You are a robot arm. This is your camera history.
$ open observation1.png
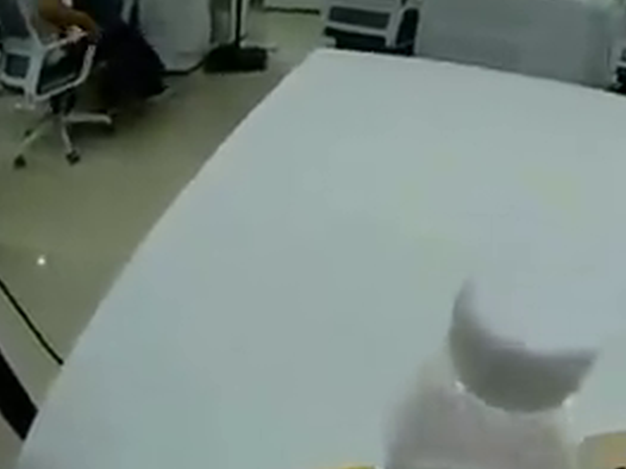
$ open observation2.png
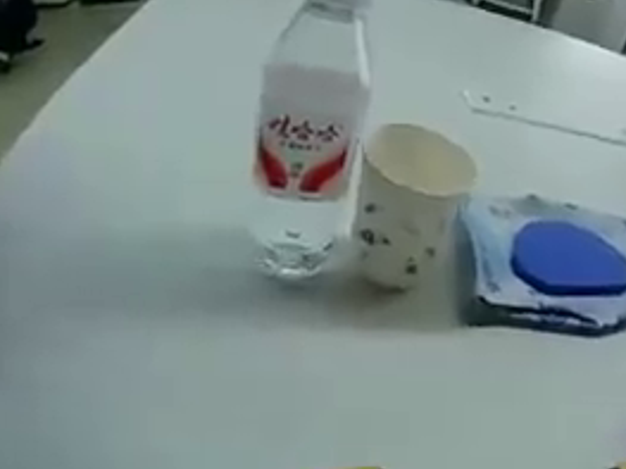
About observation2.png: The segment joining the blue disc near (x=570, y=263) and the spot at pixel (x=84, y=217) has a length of 34.1 centimeters.
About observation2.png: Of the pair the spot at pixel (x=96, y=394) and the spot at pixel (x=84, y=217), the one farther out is the spot at pixel (x=84, y=217).
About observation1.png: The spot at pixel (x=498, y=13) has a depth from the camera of 92.9 centimeters.
